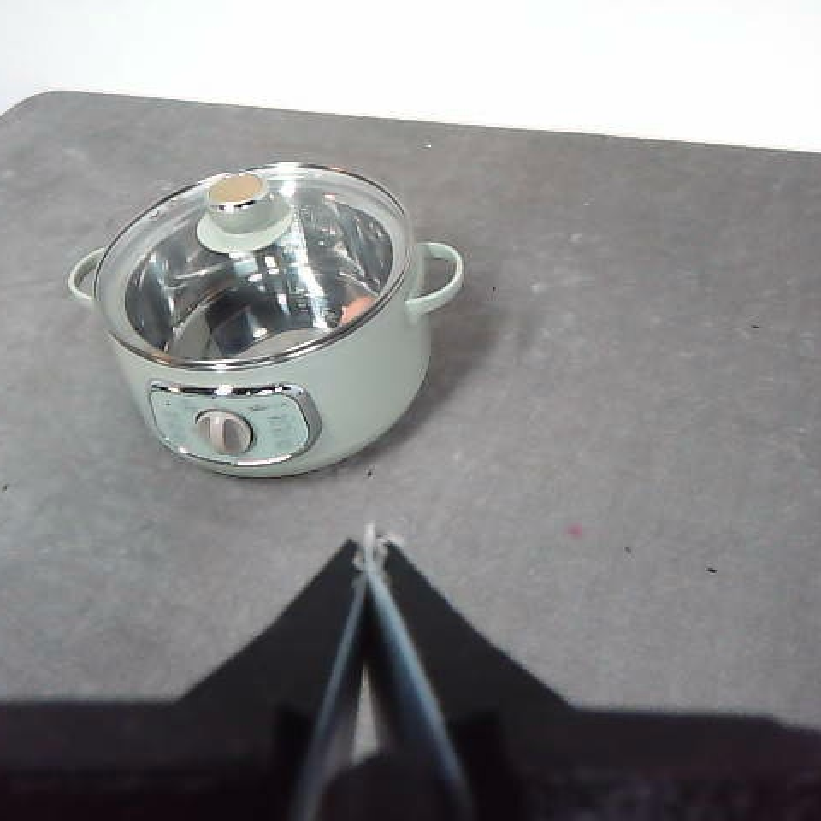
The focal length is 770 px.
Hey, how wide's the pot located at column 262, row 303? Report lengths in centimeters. Around 23.5 cm.
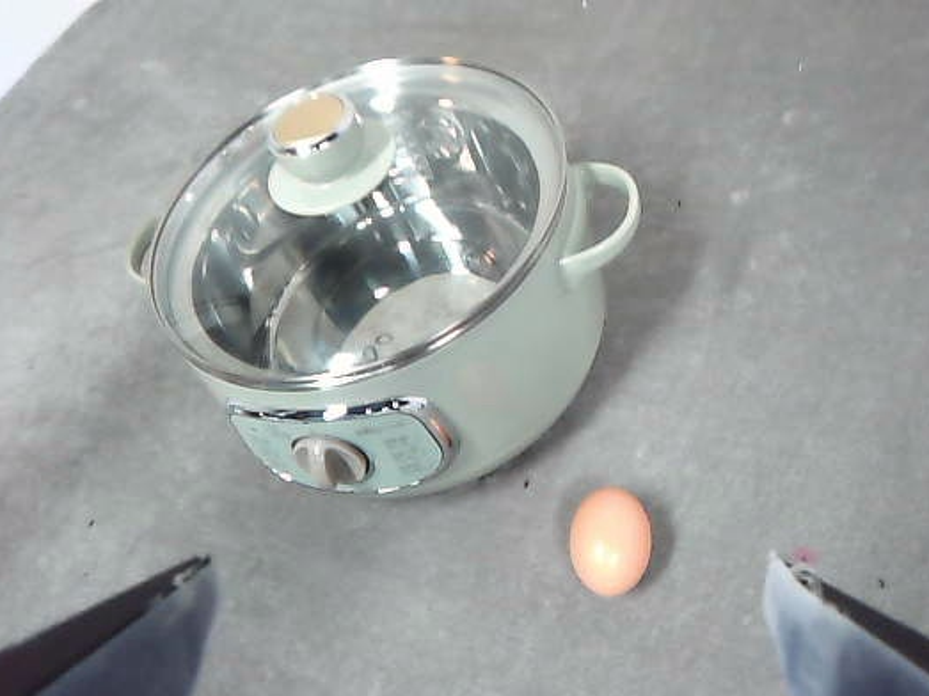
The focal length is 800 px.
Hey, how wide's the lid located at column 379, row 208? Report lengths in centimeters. Around 23.8 cm.
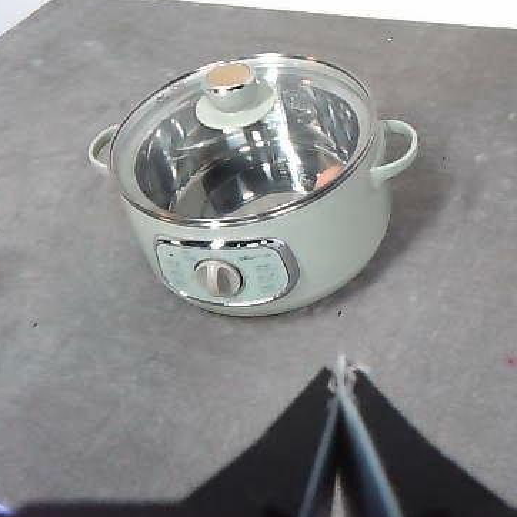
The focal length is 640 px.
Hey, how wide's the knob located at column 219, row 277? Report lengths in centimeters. Around 3.9 cm.
